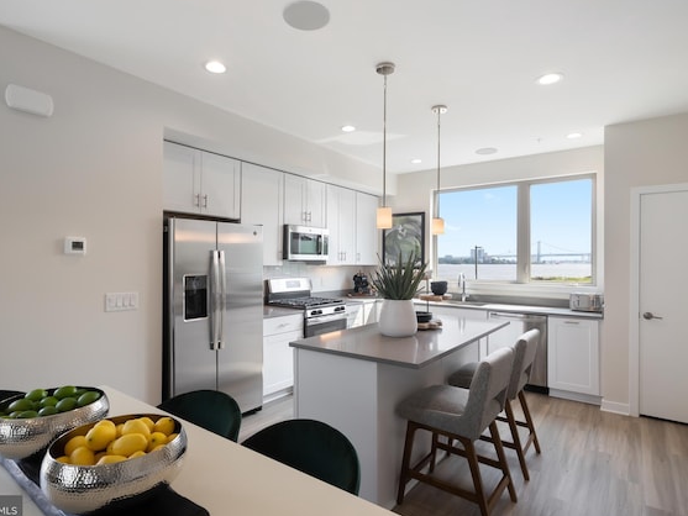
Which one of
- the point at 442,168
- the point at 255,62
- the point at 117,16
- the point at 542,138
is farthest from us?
the point at 442,168

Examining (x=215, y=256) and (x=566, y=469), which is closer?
(x=566, y=469)

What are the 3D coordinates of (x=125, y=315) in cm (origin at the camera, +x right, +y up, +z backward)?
(-151, -40, -269)

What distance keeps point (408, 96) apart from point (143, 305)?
2530mm

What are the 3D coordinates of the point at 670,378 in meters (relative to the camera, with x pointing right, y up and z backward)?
(2.80, -1.04, -3.50)

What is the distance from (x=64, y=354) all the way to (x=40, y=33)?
6.21 feet

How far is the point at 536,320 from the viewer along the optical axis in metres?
4.24

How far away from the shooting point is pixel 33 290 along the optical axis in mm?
2271

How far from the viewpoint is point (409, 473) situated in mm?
2245

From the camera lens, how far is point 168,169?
3169mm

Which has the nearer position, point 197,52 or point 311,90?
point 197,52

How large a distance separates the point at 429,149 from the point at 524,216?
152cm

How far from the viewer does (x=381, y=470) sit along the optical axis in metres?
2.15

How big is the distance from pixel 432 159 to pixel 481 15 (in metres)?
2.98

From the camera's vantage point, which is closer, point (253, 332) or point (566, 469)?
point (566, 469)

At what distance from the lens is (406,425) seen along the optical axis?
2.36 meters

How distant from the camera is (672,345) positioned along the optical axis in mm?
3491

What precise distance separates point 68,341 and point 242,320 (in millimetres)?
1334

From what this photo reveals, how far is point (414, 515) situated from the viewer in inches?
85.0

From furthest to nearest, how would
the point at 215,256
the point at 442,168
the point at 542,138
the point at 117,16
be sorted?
1. the point at 442,168
2. the point at 542,138
3. the point at 215,256
4. the point at 117,16

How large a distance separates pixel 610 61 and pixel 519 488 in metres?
2.73

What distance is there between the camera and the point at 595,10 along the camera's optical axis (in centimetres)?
207

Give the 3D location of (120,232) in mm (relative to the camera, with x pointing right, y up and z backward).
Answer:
(-1527, 173, -2667)
